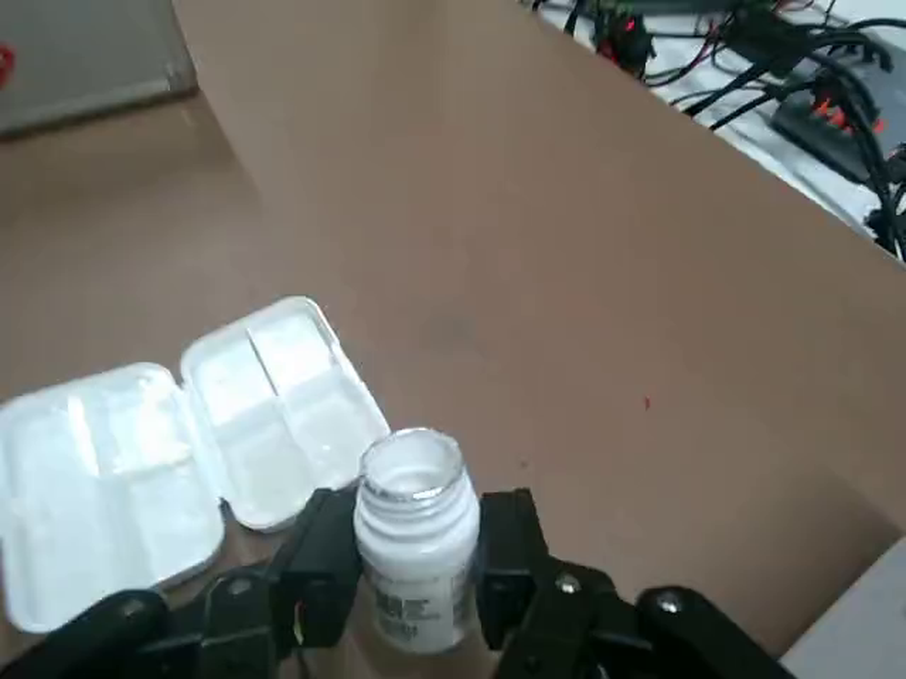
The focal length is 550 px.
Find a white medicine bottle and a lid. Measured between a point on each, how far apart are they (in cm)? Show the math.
White medicine bottle: pixel (416, 502), depth ~ 11.6 cm
Lid: pixel (288, 416), depth ~ 25.5 cm
Difference in the image plane ~ 7.0 cm
Depth difference = 25.5 - 11.6 = 13.9 cm
Distance = sqrt(difference in the image plane**2 + depth difference**2) = sqrt(7.0**2 + 13.9**2) = 15.6 cm
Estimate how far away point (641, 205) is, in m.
0.388
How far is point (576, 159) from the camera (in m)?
0.415
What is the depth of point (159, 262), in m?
0.332
